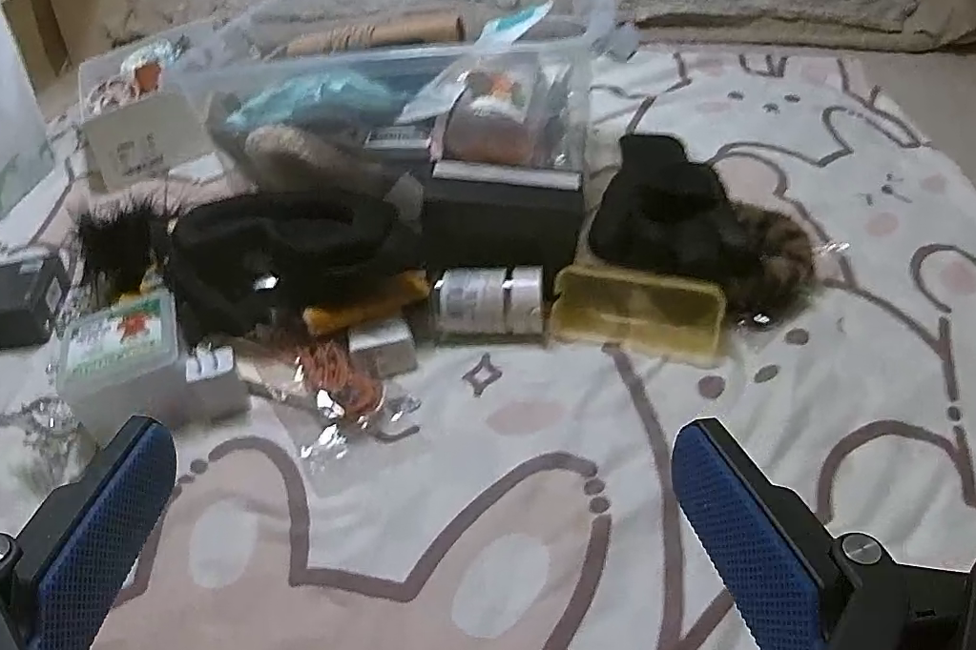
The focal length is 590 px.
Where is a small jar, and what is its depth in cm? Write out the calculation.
Location: (482, 304)
Opposite edges: (430, 305), (545, 304)
Size in the image = sqrt((545 - 430)^2 + (305 - 304)^2) = 115 px
Real size: about 8.1 cm
Depth = focal length * real size / size in the image = 590 * 8.1 / 115 = 41.6 cm
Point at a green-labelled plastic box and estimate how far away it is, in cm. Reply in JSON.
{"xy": [125, 352], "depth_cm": 37.4}
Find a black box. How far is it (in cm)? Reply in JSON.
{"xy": [15, 304], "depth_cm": 47.0}
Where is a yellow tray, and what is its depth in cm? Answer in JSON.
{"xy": [639, 323], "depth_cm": 40.9}
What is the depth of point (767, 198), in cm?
50.8
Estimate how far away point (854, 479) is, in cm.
26.6
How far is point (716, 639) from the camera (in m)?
0.218
